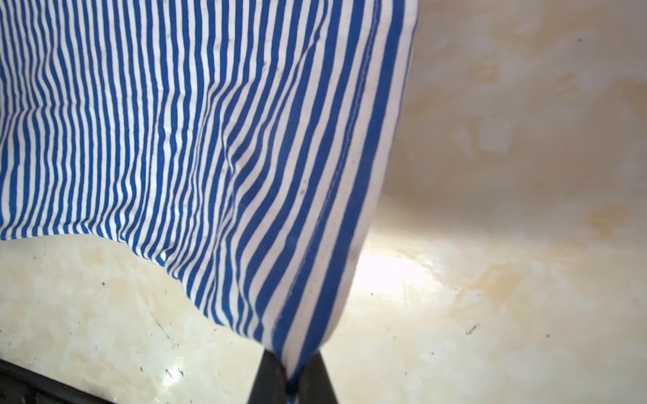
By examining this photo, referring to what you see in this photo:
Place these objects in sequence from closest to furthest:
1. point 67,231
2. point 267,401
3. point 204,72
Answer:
point 267,401, point 204,72, point 67,231

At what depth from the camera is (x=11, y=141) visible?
19.8cm

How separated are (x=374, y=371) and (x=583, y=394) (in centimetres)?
9.7

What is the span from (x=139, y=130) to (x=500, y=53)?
208 mm

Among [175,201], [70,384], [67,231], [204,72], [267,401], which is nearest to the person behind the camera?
[267,401]

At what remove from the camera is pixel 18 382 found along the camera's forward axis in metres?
0.271

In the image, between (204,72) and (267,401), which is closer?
(267,401)

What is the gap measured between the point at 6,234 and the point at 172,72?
234mm

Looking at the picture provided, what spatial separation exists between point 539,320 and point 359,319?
0.086 m

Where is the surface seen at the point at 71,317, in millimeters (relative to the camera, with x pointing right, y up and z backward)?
(-242, -104, -235)

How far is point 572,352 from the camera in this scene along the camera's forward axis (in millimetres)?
147

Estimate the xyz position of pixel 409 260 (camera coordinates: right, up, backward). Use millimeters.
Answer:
(45, -29, -153)

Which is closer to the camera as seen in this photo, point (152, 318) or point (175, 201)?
point (175, 201)

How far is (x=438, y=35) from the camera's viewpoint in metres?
0.126

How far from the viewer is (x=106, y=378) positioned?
0.241 metres

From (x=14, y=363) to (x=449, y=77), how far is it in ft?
1.637

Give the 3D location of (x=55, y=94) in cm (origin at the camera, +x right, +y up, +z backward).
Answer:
(-20.8, 7.8, -17.9)

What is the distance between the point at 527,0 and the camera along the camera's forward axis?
4.64 inches

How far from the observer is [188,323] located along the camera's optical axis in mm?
200

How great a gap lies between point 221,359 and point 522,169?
0.219 metres

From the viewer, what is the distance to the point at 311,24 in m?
0.131

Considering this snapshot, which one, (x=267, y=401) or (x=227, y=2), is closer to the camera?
(x=267, y=401)

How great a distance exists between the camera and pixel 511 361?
6.08 inches
